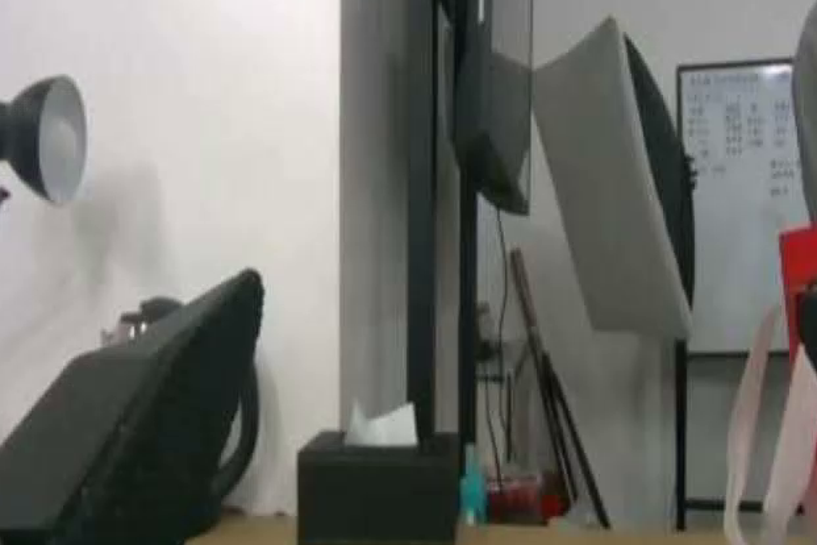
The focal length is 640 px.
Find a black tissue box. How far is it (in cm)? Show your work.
Location: (366, 496)
Edge pixels: (297, 491), (458, 491)
Apparent size = 458 − 297 = 161 px
Physical size ≈ 20.2 cm
Distance = focal length × physical size / apparent size = 640 × 20.2 / 161 = 80.3 cm
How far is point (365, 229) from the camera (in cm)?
101.5
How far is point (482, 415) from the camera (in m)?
2.02
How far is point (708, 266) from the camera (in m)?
2.73
